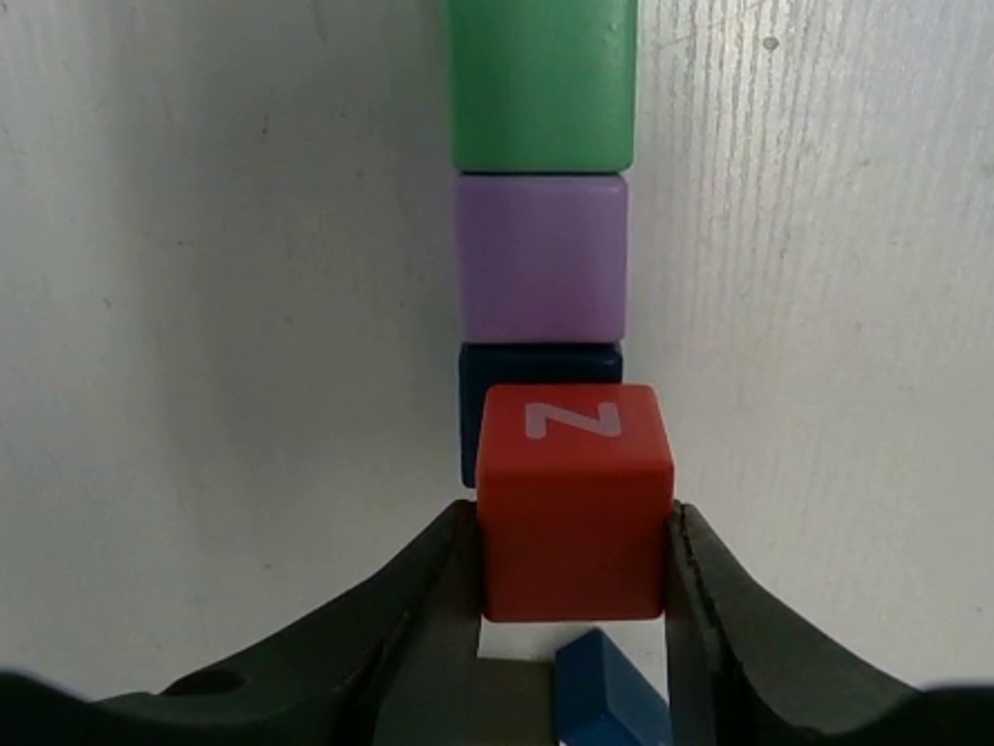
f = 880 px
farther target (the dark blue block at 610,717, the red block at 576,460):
The dark blue block
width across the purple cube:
28 mm
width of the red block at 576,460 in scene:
29 mm
